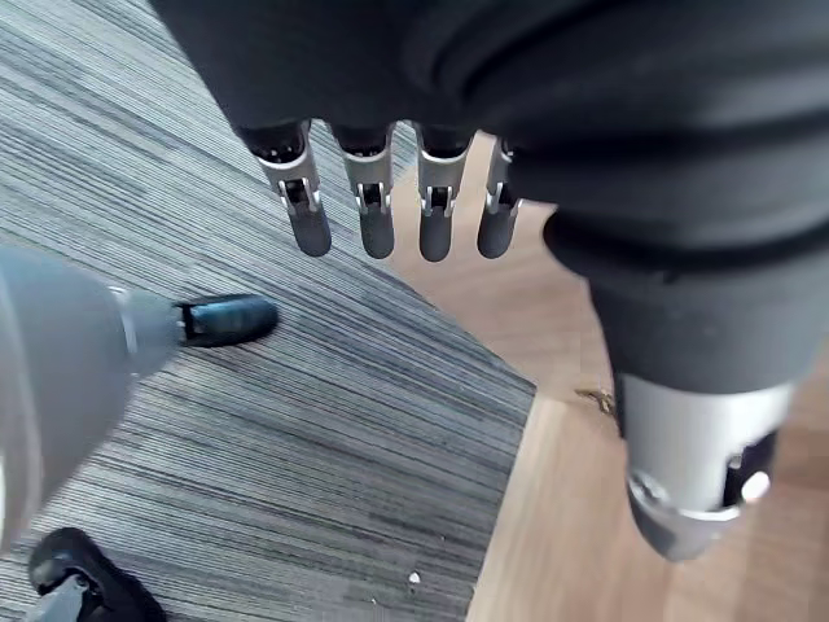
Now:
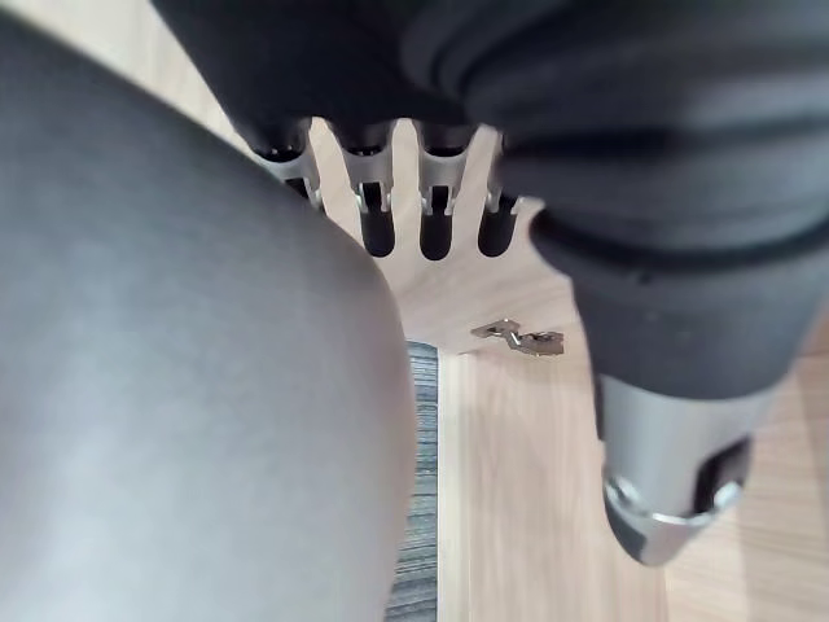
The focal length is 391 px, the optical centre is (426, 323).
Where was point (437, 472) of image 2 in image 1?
[512, 477]
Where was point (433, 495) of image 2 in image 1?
[504, 492]
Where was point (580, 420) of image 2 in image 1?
hidden
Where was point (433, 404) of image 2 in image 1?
[524, 429]
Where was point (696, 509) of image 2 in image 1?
on the gripper
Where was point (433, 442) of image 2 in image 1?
[515, 455]
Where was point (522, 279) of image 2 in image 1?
hidden
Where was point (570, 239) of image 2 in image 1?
on the gripper
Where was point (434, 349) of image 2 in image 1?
[537, 389]
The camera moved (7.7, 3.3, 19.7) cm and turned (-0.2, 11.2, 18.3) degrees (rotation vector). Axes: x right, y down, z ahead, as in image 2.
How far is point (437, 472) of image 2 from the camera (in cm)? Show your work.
In image 1: (512, 477)
Lens distortion: small
Corrected for the turn = (512, 477) rotated by (0.2, -11.2, -18.3) degrees = (477, 449)
Parallax in x = 477 − 437 = 40 px
Pixels from centre = 477 − 426 = 51 px
Depth = (focal length × move right − pixels from centre × move ahead) ÷ parallax = (391 × 7.7 − 51 × 19.7) ÷ 40 = (3010.7 − 1004.7) ÷ 40 = 2006 ÷ 40 = 50.1 cm
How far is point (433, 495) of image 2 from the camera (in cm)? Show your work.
In image 1: (504, 492)
Lens distortion: small
Corrected for the turn = (504, 492) rotated by (0.2, -11.2, -18.3) degrees = (475, 465)
Parallax in x = 475 − 433 = 42 px
Pixels from centre = 475 − 426 = 49 px
Depth = (focal length × move right − pixels from centre × move ahead) ÷ parallax = (391 × 7.7 − 49 × 19.7) ÷ 42 = (3010.7 − 965.3) ÷ 42 = 2045.4 ÷ 42 = 48.7 cm
